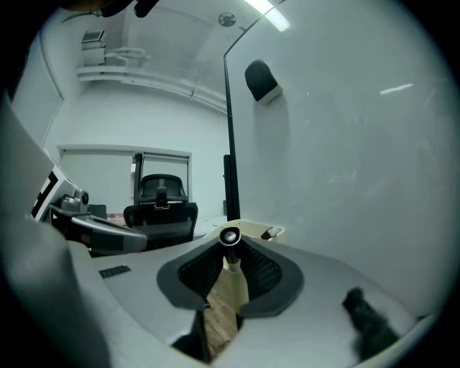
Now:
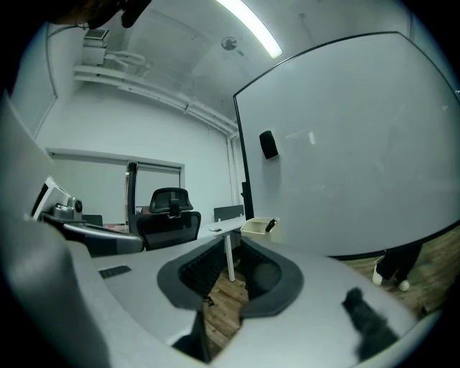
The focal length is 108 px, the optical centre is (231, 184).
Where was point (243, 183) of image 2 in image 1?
[225, 157]
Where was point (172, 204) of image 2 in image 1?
[158, 193]
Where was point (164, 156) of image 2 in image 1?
[170, 145]
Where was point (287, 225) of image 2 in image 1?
[303, 245]
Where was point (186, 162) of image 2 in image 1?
[193, 150]
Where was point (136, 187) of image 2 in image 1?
hidden
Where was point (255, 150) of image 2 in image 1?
[243, 100]
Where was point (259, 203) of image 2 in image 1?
[248, 190]
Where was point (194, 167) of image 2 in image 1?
[202, 156]
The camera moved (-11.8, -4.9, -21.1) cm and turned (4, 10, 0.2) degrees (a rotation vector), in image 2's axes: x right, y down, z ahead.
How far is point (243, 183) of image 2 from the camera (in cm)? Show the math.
In image 1: (225, 157)
Lens distortion: small
With the camera's turn undone = (225, 157) rotated by (-4, -10, -0.2) degrees = (206, 164)
Disparity in x = 206 - 243 = -37 px
Pixels from centre = 206 - 231 = -25 px
Depth = (focal length · move right - pixels from centre · move ahead) / disparity = (108 · (-11.8) - (-25) · (-21.1)) / (-37) = (-1274.4 - 527.5) / (-37) = -1801.9 / (-37) = 48.7 cm
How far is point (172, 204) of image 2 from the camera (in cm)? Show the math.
In image 1: (158, 193)
Lens distortion: too large to triangulate
Depth ≈ 70.6 cm
